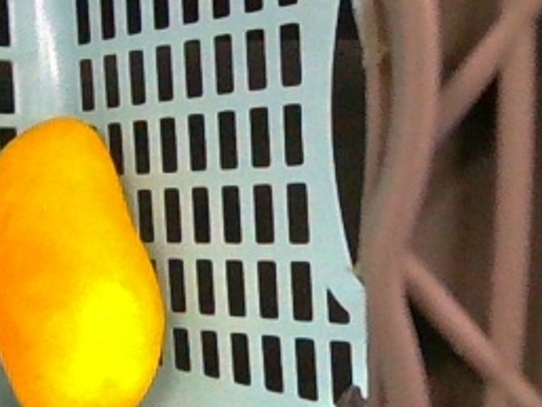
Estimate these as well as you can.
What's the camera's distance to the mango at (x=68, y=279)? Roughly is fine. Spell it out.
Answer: two hundred ninety-one millimetres
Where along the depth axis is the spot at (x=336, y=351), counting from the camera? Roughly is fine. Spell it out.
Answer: two hundred eighty-two millimetres
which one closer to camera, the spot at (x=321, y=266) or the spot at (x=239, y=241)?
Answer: the spot at (x=321, y=266)
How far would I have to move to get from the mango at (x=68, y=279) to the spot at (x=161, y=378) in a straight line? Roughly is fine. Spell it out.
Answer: fifty-six millimetres
